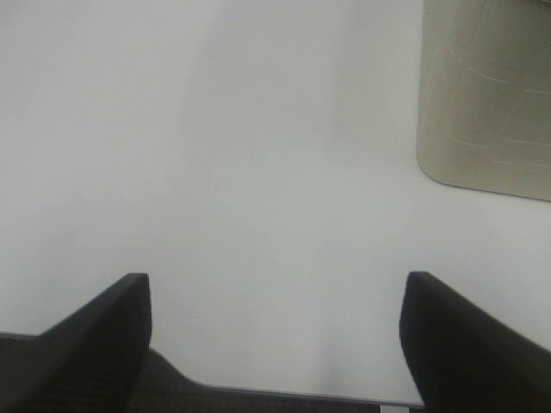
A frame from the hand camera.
From the wrist cam's point of view, where is the beige container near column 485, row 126 relative to the gripper's aim, horizontally and vertically? Answer: Go 15.6 cm right and 0.4 cm up.
For this image, determine the depth of the beige container. Answer: Maybe 31.6 cm.
